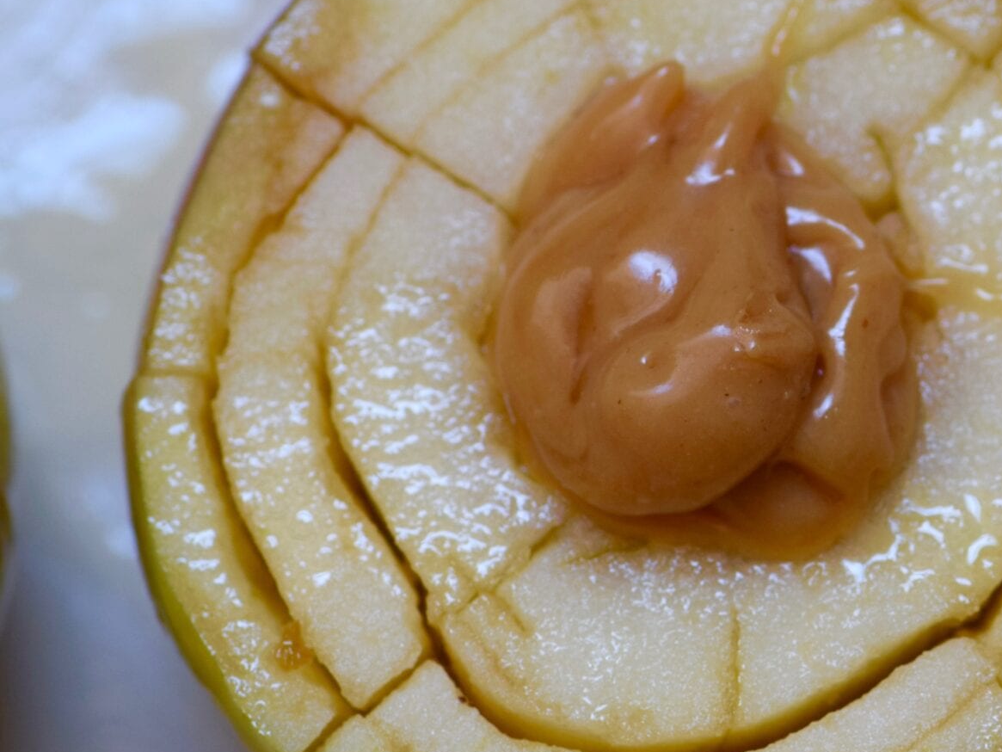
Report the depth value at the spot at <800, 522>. About 21.8 centimetres.
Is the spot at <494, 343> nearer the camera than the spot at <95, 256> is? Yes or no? Yes.
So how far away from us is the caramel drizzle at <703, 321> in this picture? About 21.2 centimetres.
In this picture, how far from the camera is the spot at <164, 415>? About 22.3 centimetres.
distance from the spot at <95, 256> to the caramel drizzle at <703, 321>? About 6.6 centimetres.
